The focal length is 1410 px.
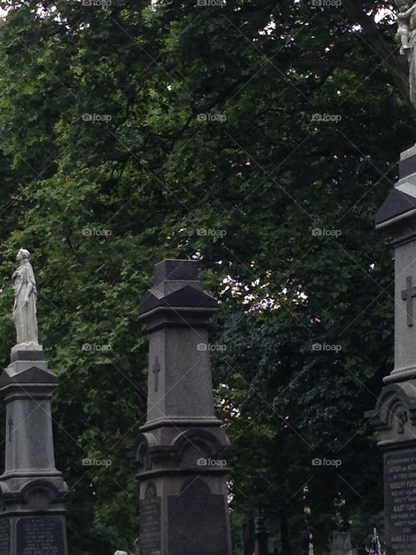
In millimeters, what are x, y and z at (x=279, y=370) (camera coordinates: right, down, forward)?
(1711, 2233, 33619)

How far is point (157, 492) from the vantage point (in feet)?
57.2

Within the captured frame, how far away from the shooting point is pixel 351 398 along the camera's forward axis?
30616mm

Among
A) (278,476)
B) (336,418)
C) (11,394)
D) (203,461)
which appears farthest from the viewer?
(278,476)

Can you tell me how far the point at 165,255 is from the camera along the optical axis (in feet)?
79.7

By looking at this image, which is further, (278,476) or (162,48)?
(278,476)

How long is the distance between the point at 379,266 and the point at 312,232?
6.12ft

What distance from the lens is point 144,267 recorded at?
81.5 feet

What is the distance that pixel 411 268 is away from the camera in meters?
13.2

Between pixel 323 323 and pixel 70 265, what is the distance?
676cm

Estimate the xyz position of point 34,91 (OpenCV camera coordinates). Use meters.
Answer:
(-3.13, -3.37, 25.49)

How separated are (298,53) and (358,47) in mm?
1171

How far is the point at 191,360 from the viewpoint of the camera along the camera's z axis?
17.8 meters

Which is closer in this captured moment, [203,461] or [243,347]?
[203,461]

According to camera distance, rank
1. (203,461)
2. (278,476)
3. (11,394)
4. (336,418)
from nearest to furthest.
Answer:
(203,461) < (11,394) < (336,418) < (278,476)

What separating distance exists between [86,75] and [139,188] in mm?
2445

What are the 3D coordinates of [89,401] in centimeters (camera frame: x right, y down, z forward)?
(-263, 275, 3114)

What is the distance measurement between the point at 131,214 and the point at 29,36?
3693 mm

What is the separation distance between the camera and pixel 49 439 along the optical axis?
24.0 meters

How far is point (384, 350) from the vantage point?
28069 mm

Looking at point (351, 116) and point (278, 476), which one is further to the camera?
point (278, 476)

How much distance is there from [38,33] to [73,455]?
1656cm

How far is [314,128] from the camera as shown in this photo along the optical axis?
2488 cm
